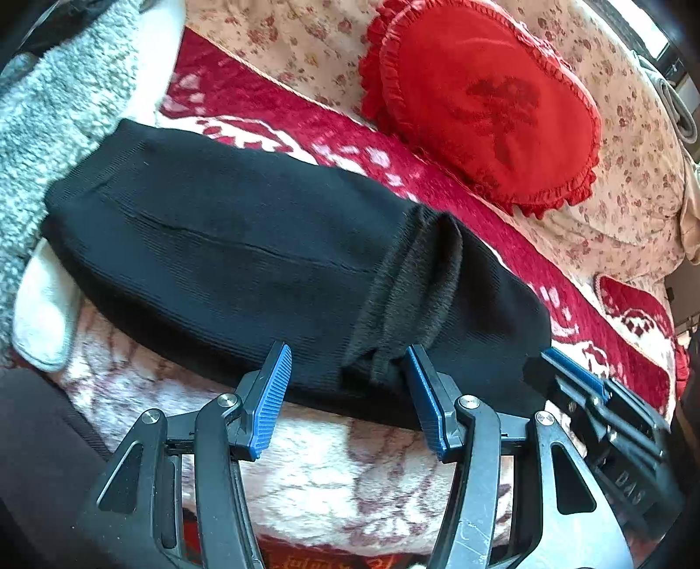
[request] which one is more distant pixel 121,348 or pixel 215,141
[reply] Pixel 215,141.
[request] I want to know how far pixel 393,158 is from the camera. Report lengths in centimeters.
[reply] 26.2 cm.
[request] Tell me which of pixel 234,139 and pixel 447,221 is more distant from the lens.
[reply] Pixel 234,139.
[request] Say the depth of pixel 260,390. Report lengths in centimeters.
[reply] 8.3 cm.
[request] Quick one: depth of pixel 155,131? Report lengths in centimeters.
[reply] 14.5 cm.
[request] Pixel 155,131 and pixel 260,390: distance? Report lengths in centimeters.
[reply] 20.7 cm.
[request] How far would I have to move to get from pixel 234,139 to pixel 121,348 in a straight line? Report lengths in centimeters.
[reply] 20.4 cm.
